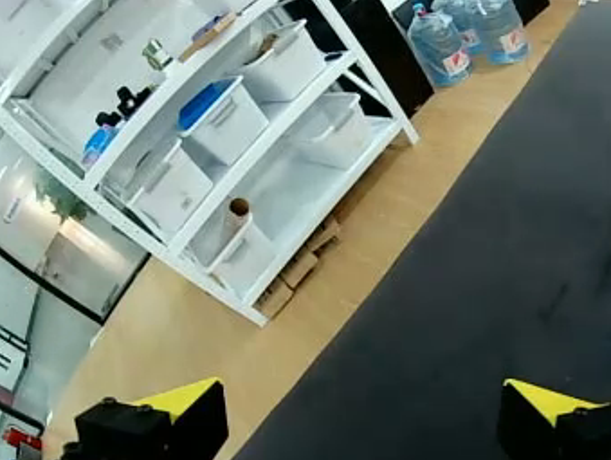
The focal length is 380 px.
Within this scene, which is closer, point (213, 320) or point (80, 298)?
point (213, 320)

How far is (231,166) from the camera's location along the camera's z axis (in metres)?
1.355

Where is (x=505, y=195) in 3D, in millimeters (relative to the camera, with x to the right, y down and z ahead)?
(220, -40, 378)

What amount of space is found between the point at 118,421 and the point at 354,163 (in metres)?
1.617

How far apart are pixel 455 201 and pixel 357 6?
4.999 feet

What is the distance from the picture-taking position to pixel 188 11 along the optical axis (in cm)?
146.6

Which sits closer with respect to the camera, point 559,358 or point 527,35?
point 559,358

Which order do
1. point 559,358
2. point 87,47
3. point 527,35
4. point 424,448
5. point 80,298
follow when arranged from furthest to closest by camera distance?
point 80,298
point 527,35
point 87,47
point 424,448
point 559,358

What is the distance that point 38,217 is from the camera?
2.410 meters

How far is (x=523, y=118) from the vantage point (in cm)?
42.9

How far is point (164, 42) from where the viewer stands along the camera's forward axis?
1472 millimetres

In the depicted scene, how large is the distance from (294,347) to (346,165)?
31.23 inches

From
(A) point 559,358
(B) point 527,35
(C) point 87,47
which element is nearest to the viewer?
(A) point 559,358

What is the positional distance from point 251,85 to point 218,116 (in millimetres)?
297

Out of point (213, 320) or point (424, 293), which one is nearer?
point (424, 293)

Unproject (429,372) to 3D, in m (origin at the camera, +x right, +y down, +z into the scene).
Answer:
(0.111, 0.130, 0.315)

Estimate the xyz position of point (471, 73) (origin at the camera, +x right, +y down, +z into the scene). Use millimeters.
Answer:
(874, -872, 1802)

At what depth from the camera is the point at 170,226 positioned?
1335mm

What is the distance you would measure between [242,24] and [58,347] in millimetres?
2922

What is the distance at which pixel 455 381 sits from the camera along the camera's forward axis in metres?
0.295

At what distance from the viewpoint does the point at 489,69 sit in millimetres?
1722

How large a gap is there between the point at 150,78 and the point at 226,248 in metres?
0.841

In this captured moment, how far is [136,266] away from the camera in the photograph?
2.929 meters
